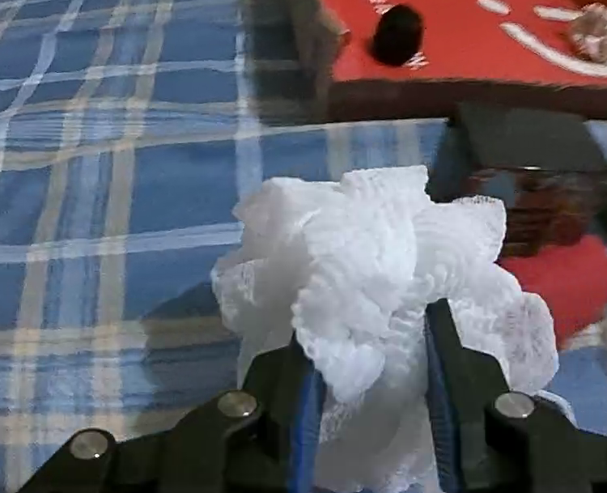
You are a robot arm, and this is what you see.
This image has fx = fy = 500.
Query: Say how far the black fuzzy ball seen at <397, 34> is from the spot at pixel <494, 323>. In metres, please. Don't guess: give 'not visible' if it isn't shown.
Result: 0.235 metres
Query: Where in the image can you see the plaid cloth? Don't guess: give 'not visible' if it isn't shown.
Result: <49, 151>
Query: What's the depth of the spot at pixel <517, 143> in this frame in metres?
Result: 0.179 metres
